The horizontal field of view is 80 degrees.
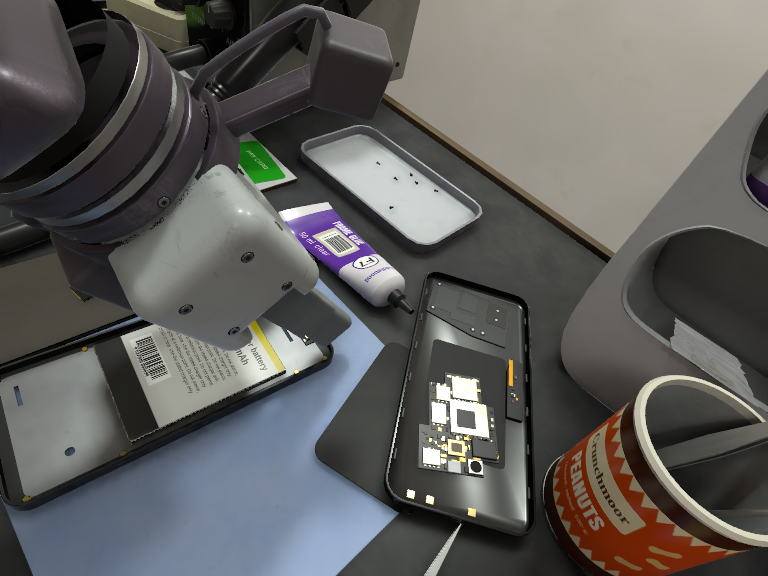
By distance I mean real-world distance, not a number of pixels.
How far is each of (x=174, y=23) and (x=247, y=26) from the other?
157mm

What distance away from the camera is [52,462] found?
20.7 cm

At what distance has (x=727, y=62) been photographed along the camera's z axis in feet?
3.023

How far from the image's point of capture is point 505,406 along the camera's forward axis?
27.4 cm

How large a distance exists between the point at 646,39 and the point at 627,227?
0.440m

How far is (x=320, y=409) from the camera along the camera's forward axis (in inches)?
9.93

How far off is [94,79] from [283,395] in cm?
18.1

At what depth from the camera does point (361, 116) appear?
0.515 feet

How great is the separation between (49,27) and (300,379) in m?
0.191

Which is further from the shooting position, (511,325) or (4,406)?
(511,325)

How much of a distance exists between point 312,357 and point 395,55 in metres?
0.378

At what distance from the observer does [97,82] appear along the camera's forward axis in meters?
0.111

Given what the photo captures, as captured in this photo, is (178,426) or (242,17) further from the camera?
(242,17)

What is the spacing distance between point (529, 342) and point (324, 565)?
18.3 cm

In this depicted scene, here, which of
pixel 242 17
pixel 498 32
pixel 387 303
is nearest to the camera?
pixel 387 303

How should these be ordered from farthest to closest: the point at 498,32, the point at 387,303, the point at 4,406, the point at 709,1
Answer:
1. the point at 498,32
2. the point at 709,1
3. the point at 387,303
4. the point at 4,406

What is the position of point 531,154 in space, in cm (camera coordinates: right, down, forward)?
(42.4, -38.4, 131.4)

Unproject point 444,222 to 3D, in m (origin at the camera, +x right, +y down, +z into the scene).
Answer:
(0.051, -0.055, 0.385)

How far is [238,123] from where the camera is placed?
0.491 ft

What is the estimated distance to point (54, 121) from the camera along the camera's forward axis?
0.331 ft

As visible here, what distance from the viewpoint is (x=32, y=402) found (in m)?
0.222

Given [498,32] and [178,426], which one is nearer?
[178,426]

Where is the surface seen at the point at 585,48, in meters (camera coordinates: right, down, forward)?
(0.484, -0.575, 1.098)
